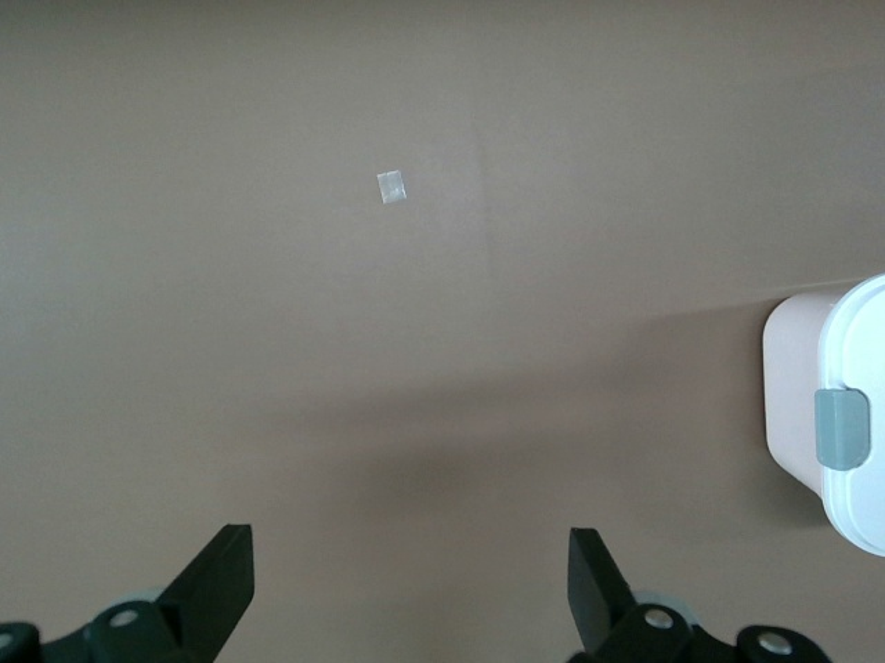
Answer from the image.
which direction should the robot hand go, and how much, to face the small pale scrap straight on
Left: 4.5 centimeters, up: 18.1 centimeters.
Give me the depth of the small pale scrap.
53.8 centimeters.
